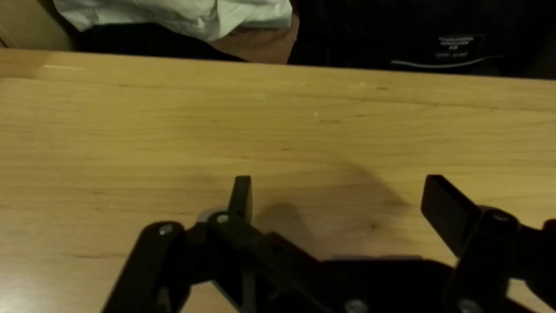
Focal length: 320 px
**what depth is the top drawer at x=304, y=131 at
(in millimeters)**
219 millimeters

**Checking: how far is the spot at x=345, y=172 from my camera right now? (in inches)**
8.0 inches

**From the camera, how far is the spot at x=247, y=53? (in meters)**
0.363 meters

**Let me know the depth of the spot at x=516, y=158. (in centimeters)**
21.0 centimeters

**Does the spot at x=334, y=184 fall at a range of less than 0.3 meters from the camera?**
Yes

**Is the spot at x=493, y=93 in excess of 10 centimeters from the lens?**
Yes

